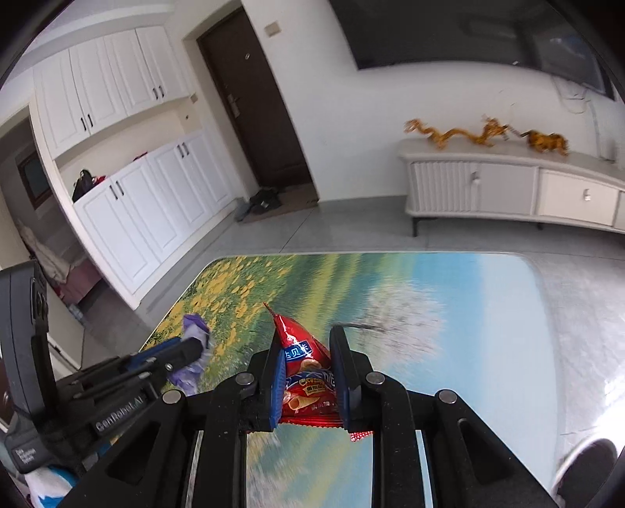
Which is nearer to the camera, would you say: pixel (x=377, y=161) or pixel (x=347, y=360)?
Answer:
Pixel (x=347, y=360).
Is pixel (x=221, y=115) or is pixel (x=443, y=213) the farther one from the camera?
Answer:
Pixel (x=221, y=115).
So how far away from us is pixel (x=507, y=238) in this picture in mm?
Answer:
Approx. 842 mm.
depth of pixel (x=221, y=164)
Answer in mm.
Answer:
Approx. 2122 mm.
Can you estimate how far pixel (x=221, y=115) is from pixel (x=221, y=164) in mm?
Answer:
Approx. 515 mm.
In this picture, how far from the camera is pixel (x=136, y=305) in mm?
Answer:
Approx. 1505 mm.
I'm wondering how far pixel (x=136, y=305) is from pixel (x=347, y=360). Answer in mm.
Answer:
Approx. 1969 mm.
